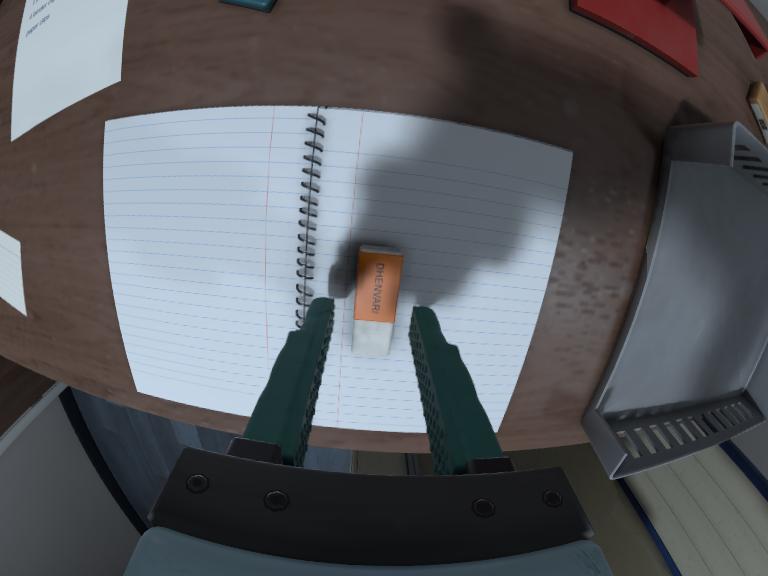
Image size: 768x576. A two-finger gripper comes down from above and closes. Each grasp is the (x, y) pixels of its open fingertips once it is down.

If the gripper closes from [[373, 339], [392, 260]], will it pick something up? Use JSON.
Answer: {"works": false, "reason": "too_narrow"}

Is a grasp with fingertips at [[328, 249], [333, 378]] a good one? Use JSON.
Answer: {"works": false, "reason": "misses"}

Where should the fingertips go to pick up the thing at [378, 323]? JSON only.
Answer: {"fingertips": [[334, 296], [415, 303]]}

